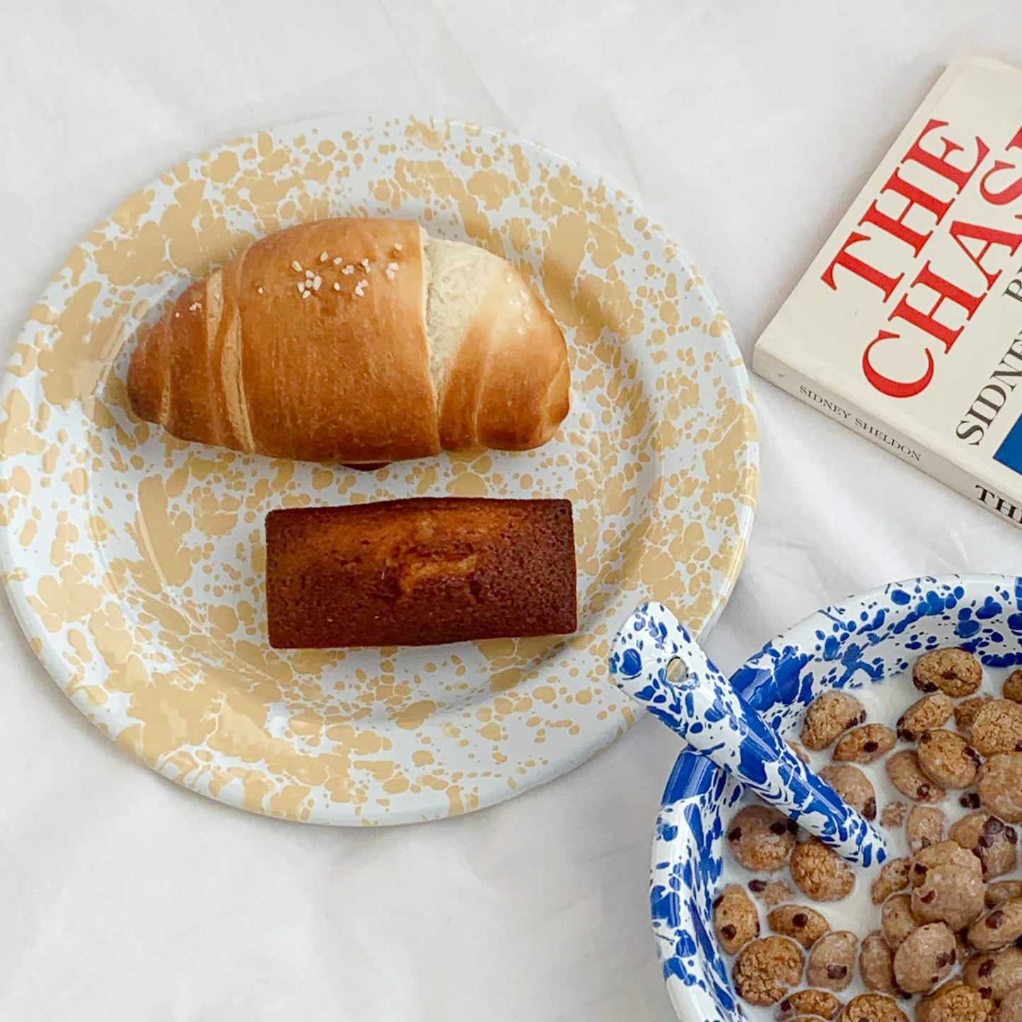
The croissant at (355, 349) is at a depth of 61.4 cm.
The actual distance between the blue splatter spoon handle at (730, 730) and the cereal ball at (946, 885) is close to 8.3 cm.
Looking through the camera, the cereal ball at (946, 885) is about 54.0 cm away.
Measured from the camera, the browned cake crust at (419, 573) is 61.9 cm away.
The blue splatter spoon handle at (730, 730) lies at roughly 51.5 cm from the camera.
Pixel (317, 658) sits 63.8 cm from the camera.
